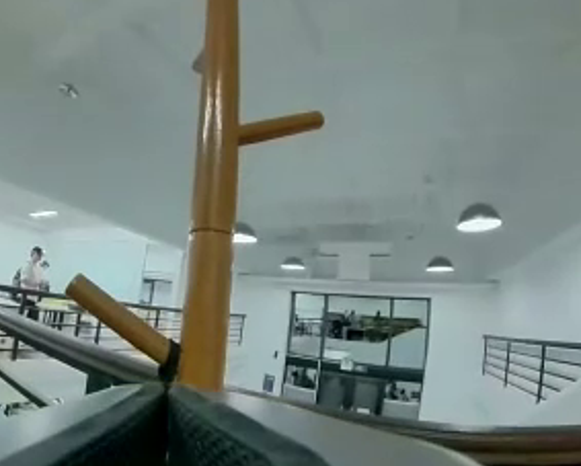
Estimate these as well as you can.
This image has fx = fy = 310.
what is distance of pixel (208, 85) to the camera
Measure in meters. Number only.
0.23
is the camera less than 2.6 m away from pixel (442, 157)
no
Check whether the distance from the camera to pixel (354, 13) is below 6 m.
yes
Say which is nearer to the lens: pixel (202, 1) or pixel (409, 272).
pixel (202, 1)
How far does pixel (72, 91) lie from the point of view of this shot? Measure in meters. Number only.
2.16
